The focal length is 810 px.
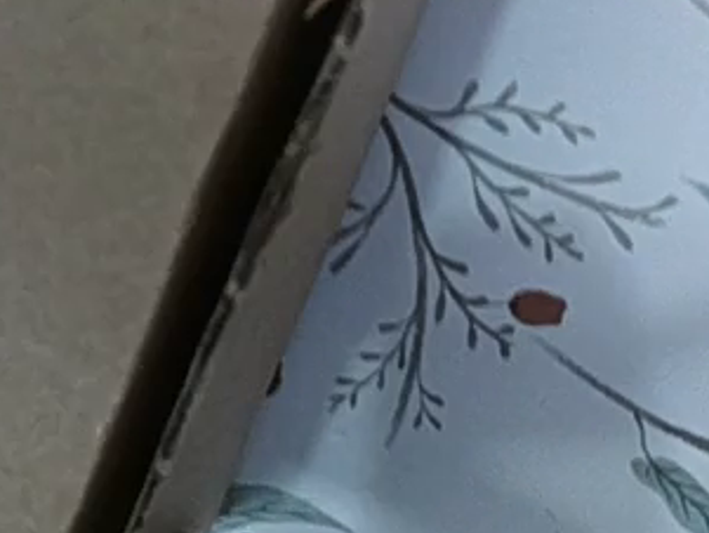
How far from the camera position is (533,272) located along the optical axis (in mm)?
117

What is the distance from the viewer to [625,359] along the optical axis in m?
0.117

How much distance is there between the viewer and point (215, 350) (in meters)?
0.083

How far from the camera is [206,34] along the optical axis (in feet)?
0.235

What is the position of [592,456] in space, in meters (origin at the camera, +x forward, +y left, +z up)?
(0.119, -0.037, -0.029)

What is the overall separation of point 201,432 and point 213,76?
0.040 metres

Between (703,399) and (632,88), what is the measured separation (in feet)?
0.157

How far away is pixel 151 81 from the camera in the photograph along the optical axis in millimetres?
73

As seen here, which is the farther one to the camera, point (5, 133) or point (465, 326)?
point (465, 326)

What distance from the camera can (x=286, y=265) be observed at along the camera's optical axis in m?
0.098

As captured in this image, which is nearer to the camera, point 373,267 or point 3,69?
point 3,69

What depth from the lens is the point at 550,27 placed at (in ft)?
0.371

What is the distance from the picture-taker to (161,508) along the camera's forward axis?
8.4 centimetres

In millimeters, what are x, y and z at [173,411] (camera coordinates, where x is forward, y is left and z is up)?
(82, 19, -15)

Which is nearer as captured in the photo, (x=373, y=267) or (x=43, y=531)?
(x=43, y=531)

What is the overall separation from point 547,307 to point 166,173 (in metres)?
0.066

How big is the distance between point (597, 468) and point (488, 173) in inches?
1.89

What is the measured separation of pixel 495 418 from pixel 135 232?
0.223 feet

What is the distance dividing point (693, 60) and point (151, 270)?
3.33 inches

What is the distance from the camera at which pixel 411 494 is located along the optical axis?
0.123 meters

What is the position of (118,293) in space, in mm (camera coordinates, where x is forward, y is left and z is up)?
(75, 22, -3)
